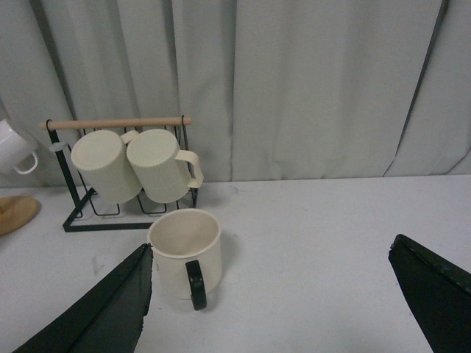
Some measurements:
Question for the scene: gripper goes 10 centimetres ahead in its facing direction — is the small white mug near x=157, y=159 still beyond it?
yes
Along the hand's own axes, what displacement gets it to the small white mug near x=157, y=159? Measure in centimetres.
left 11.8, then down 11.1, then forward 29.2
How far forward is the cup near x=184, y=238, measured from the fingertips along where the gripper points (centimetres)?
25.9
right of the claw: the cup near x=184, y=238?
no
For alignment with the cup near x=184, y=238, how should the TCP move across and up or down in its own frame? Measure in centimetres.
left 8.6, then down 22.5
